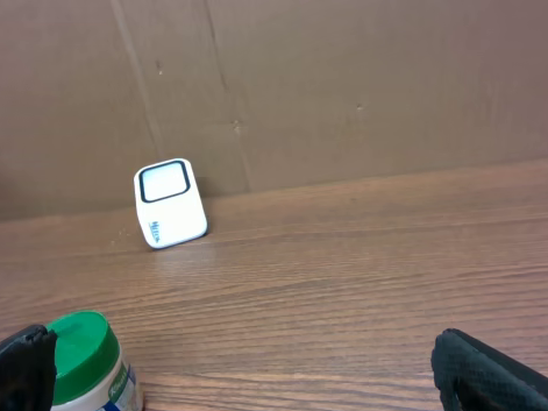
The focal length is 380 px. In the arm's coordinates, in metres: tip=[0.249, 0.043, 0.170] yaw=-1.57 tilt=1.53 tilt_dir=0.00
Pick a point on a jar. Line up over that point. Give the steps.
Jar: at (98, 394)
Spot straight below the gripper: below the image
Gap right in the image ≈ -0.135 m
Gap up in the image ≈ 0.102 m
Image right, in the arm's axes = (cos(yaw), sin(yaw)) = (cos(-1.57), sin(-1.57)) = (0.001, -1.000)
Image up, in the arm's axes = (-sin(yaw), cos(yaw)) = (1.000, 0.001)
Move = gap right * image right + gap up * image up = -0.135 * (0.001, -1.000) + 0.102 * (1.000, 0.001) = (0.102, 0.135) m
New position = tip + move = (0.249, 0.043) + (0.102, 0.135) = (0.351, 0.178) m
Length of the move = sqrt(0.102^2 + 0.135^2) = 0.169 m
Lined up before moving (within 0.02 m)? 0.169 >= 0.02, so no
